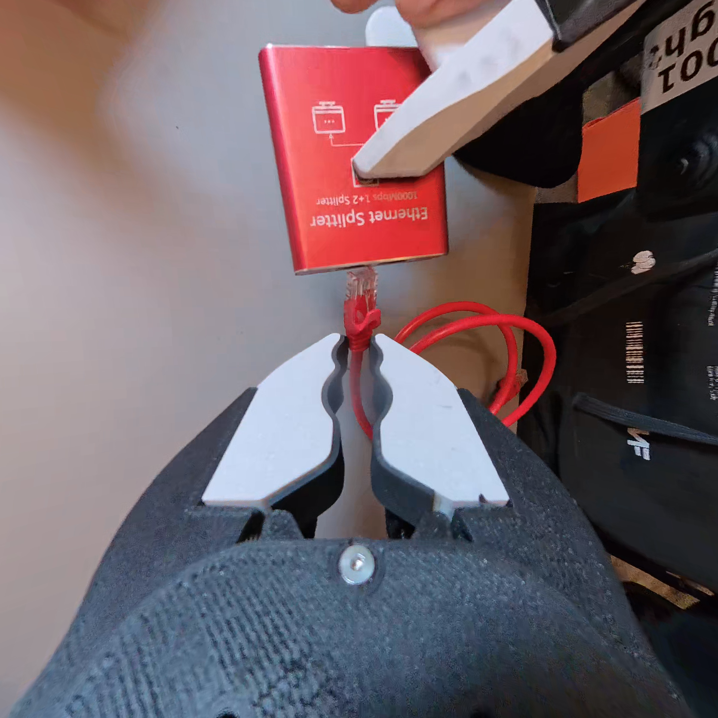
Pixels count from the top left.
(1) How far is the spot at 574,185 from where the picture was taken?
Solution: ~1.528 m.
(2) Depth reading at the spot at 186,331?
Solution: ~0.149 m.
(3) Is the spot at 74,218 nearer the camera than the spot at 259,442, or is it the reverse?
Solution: The spot at 259,442.
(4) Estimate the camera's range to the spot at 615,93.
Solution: ~1.621 m.
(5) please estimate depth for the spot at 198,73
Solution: ~0.146 m.
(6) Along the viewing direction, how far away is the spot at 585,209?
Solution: ~0.303 m.
